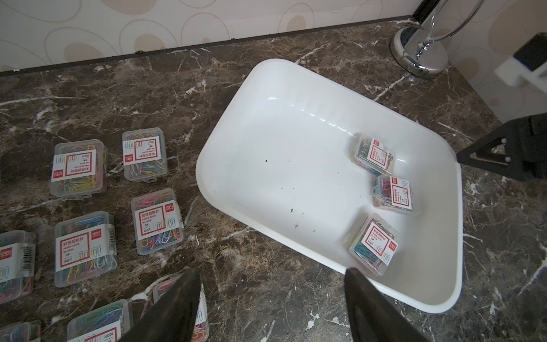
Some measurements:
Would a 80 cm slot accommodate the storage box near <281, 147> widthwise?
yes
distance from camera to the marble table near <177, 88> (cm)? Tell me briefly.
The marble table near <177, 88> sits 34 cm from the camera.
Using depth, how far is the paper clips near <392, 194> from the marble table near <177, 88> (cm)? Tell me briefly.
From the paper clips near <392, 194> to the marble table near <177, 88> it is 40 cm.
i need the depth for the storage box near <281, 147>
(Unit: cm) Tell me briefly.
The camera sees the storage box near <281, 147> at a depth of 33 cm.
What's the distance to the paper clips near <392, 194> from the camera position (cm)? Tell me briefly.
In this image, the depth of the paper clips near <392, 194> is roughly 31 cm.
